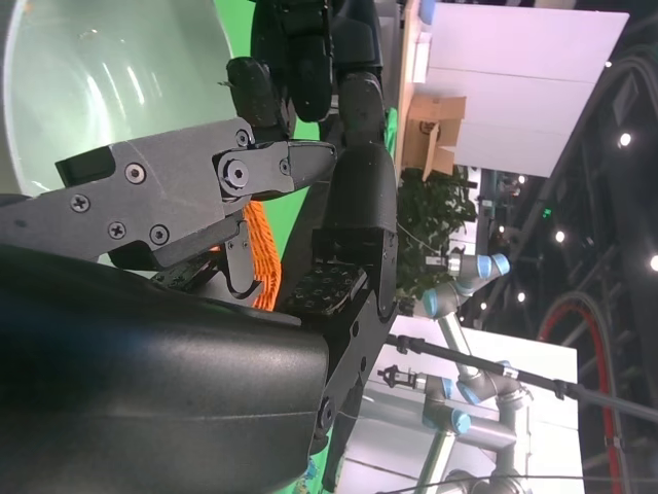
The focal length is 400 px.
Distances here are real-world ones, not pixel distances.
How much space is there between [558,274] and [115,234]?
501.5 cm

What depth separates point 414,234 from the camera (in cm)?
425.0

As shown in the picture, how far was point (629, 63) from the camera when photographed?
3.397 m

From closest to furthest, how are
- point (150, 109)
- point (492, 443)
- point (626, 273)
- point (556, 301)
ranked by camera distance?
point (150, 109) → point (492, 443) → point (626, 273) → point (556, 301)

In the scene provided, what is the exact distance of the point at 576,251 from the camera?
4066 mm

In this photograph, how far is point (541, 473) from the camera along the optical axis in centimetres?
159.2

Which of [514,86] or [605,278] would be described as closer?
[514,86]

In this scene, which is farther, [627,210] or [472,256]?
[627,210]

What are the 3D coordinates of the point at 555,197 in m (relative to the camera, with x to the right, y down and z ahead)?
(2.526, -0.555, 4.522)

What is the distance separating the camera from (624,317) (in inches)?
125.90

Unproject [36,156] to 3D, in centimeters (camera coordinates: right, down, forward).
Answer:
(-18.7, -5.6, 24.9)

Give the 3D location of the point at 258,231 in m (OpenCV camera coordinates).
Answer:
(-0.084, -0.016, 0.448)

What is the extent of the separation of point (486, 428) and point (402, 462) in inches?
16.04

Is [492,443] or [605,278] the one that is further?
[605,278]

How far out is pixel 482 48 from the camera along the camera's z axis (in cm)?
200.4

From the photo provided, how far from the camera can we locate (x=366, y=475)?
167.7 cm

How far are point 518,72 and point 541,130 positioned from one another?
1.330 feet

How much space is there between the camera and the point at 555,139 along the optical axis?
232.6cm

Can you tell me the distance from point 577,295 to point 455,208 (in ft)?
4.817

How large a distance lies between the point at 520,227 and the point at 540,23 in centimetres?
324.1

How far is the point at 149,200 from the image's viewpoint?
0.101 meters

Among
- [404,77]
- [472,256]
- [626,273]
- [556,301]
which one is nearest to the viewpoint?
[472,256]

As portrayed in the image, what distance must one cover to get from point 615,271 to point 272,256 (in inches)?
151.05
